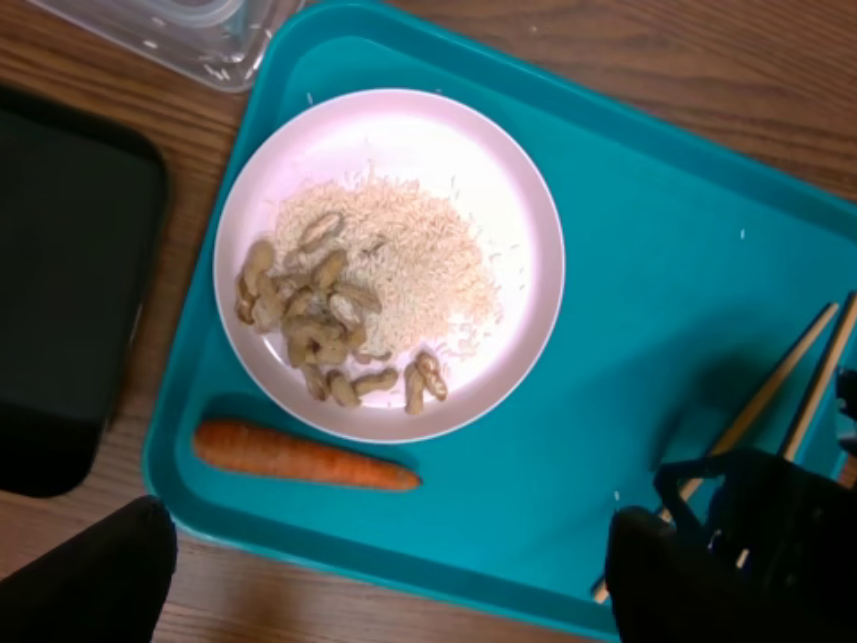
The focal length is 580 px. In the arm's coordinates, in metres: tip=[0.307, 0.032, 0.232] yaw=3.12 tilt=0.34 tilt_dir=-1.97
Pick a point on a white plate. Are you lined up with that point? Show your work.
White plate: pixel (393, 133)
Where the gripper would land: (337, 332)
Offset right in the picture ≈ 0.031 m
Offset up in the picture ≈ 0.105 m
Picture right, in the arm's axes = (cos(yaw), sin(yaw)) = (cos(3.12), sin(3.12)) = (-1.000, 0.022)
Picture up, in the arm's axes = (-sin(yaw), cos(yaw)) = (-0.022, -1.000)
Move = offset right × picture right + offset up × picture up = 0.031 × (-1.000, 0.022) + 0.105 × (-0.022, -1.000) = (-0.033, -0.104) m
Goal = tip + move = (0.307, 0.032) + (-0.033, -0.104) = (0.274, -0.072) m
Length of the move = √((-0.033)² + (-0.104)²) = 0.109 m
Lined up (within 0.02 m)? 0.109 ≥ 0.02, so no
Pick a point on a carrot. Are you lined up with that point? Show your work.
Carrot: pixel (241, 447)
Where the gripper would land: (337, 332)
Offset right in the picture ≈ -0.051 m
Offset up in the picture ≈ -0.061 m
Picture right, in the arm's axes = (cos(yaw), sin(yaw)) = (cos(3.12), sin(3.12)) = (-1.000, 0.022)
Picture up, in the arm's axes = (-sin(yaw), cos(yaw)) = (-0.022, -1.000)
Move = offset right × picture right + offset up × picture up = -0.051 × (-1.000, 0.022) + (-0.061) × (-0.022, -1.000) = (0.052, 0.060) m
Goal = tip + move = (0.307, 0.032) + (0.052, 0.060) = (0.359, 0.092) m
Length of the move = √(0.052² + 0.060²) = 0.079 m
Lined up (within 0.02 m)? 0.079 ≥ 0.02, so no
